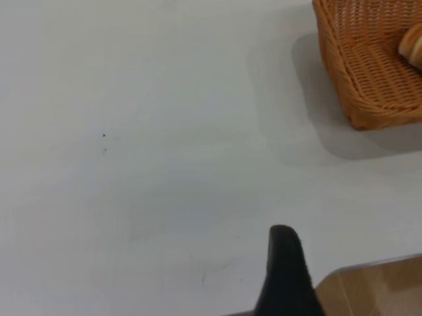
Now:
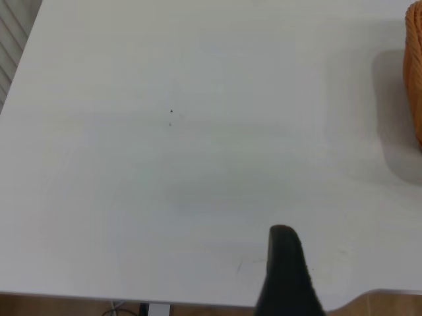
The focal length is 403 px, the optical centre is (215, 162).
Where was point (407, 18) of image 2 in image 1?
[313, 3]
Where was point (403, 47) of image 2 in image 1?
[316, 31]
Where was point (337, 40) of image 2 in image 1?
[254, 34]
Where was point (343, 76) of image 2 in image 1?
[266, 68]
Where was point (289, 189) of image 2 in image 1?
[237, 189]
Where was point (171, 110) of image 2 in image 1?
[104, 135]
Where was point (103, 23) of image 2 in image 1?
[12, 57]
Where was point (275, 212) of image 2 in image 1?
[228, 216]
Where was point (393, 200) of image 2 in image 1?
[335, 179]
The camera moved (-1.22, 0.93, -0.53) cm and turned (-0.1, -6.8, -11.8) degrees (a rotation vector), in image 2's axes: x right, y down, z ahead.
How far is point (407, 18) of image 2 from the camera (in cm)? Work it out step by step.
Same point in image 1: (313, 3)
Lens distortion: small
Without the rotation = (313, 3) rotated by (0.1, 6.8, 11.8) degrees = (398, 25)
Disparity in x = 398 - 407 = -9 px, too small to triangulate
Depth by eye: about 46.7 cm
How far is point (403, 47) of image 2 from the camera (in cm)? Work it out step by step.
Same point in image 1: (316, 31)
Lens distortion: small
Without the rotation = (316, 31) rotated by (0.1, 6.8, 11.8) degrees = (395, 54)
Disparity in x = 395 - 403 = -8 px, too small to triangulate
Depth by eye: about 55.7 cm
